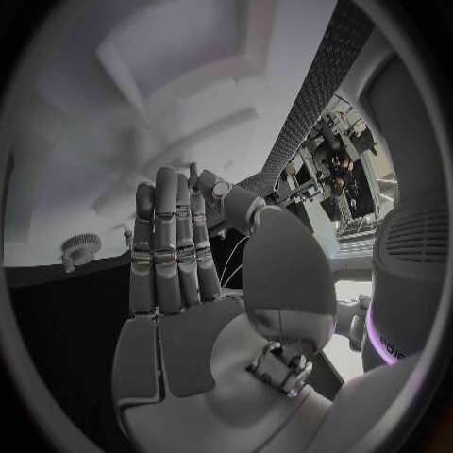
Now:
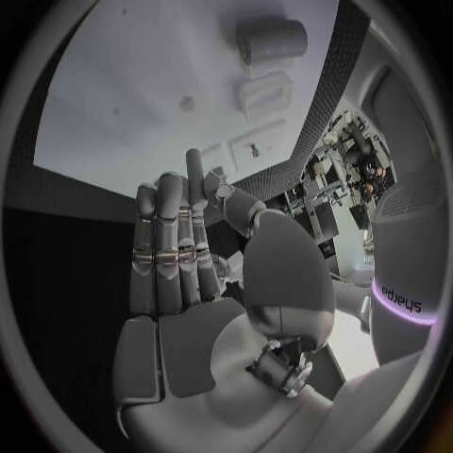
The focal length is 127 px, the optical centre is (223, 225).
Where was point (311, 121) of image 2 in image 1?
[292, 125]
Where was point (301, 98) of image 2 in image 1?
[281, 94]
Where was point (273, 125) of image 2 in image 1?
[234, 139]
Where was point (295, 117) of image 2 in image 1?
[270, 124]
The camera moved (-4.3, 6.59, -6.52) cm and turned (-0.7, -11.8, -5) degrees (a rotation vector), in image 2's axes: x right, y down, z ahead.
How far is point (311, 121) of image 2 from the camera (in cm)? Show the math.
Same point in image 1: (292, 125)
Lens distortion: too large to triangulate
Depth ≈ 19.9 cm
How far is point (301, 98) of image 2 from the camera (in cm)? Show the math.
Same point in image 1: (281, 94)
Lens distortion: too large to triangulate
Depth ≈ 14.0 cm
